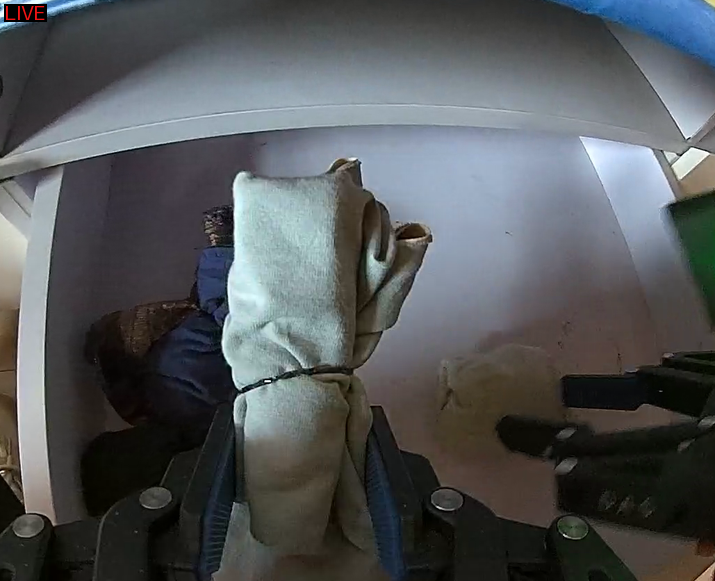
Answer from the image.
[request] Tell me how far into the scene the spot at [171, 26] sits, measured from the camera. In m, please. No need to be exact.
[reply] 0.22 meters.
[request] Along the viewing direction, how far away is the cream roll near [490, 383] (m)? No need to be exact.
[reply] 0.30 meters.
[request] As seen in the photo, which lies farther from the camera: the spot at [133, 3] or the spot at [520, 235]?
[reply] The spot at [520, 235].
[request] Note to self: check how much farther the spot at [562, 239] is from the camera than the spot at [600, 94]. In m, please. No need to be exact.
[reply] 0.09 meters.
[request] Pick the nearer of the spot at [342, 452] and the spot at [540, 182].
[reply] The spot at [342, 452].
